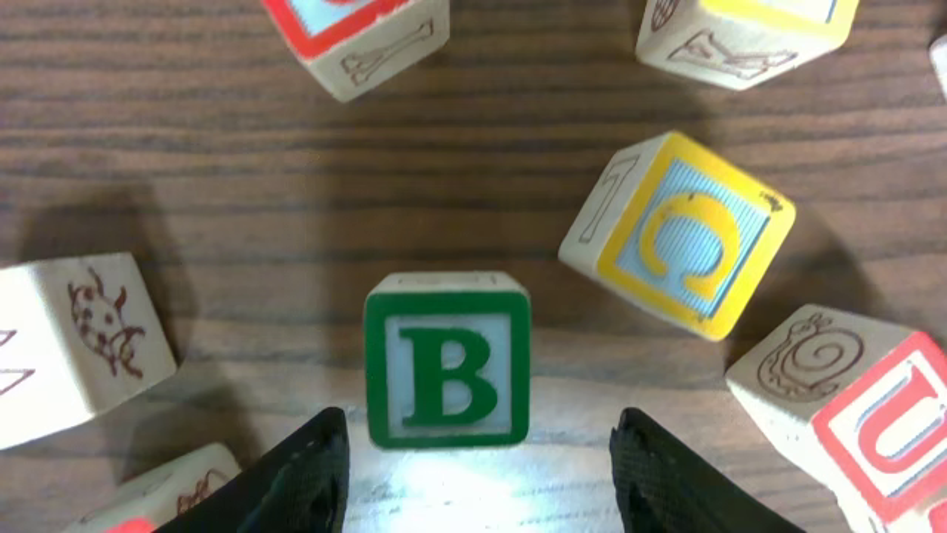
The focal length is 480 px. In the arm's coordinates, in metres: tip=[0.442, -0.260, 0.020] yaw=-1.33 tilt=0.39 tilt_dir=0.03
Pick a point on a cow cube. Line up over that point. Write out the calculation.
Cow cube: at (86, 356)
Spot straight below the gripper: (472, 437)
Gap right in the image ≈ -0.071 m
Gap up in the image ≈ 0.017 m
Image right, in the arm's axes = (cos(yaw), sin(yaw)) = (cos(-1.33), sin(-1.33)) = (0.238, -0.971)
Image up, in the arm's axes = (-sin(yaw), cos(yaw)) = (0.971, 0.238)
Move = gap right × image right + gap up × image up = -0.071 × (0.238, -0.971) + 0.017 × (0.971, 0.238) = (0.000, 0.073) m
Target = tip + move = (0.442, -0.260) + (0.000, 0.073) = (0.442, -0.187) m
Distance to move = √(0.000² + 0.073²) = 0.073 m
Lined up before moving (within 0.02 m)? 0.073 ≥ 0.02, so no
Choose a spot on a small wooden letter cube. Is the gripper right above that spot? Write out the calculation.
Small wooden letter cube: at (728, 43)
Spot straight below the gripper: (472, 437)
Gap right in the image ≈ 0.051 m
Gap up in the image ≈ 0.078 m
Image right, in the arm's axes = (cos(yaw), sin(yaw)) = (cos(-1.33), sin(-1.33)) = (0.238, -0.971)
Image up, in the arm's axes = (-sin(yaw), cos(yaw)) = (0.971, 0.238)
Move = gap right × image right + gap up × image up = 0.051 × (0.238, -0.971) + 0.078 × (0.971, 0.238) = (0.088, -0.031) m
Target = tip + move = (0.442, -0.260) + (0.088, -0.031) = (0.530, -0.291) m
Distance to move = √(0.088² + (-0.031)²) = 0.093 m
Lined up (within 0.02 m)? 0.093 ≥ 0.02, so no
